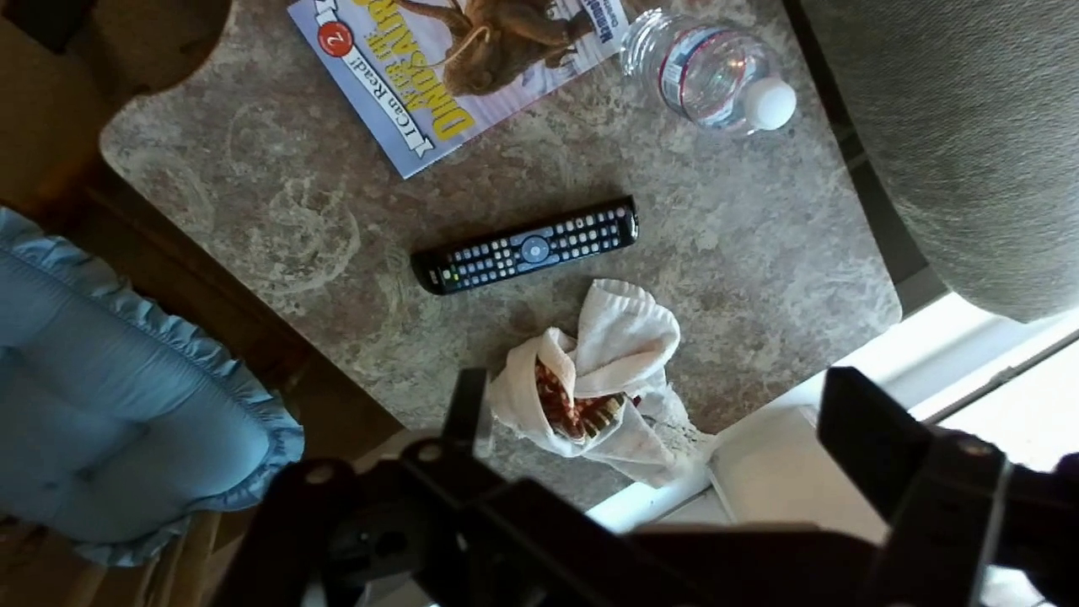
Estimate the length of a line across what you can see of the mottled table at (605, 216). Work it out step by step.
Actual size ≈ 65.8 cm
Edge pixels: (167, 216), (862, 216)
Size in pixels = 862 - 167 = 695 px
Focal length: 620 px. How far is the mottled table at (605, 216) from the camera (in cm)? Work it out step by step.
Depth = focal length · actual size / size in pixels = 620 · 65.8 / 695 = 58.7 cm
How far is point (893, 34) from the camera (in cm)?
44.3
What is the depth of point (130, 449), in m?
0.765
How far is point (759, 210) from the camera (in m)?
0.620
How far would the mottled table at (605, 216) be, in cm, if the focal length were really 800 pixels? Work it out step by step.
Depth = focal length · actual size / size in pixels = 800 · 65.8 / 695 = 75.7 cm
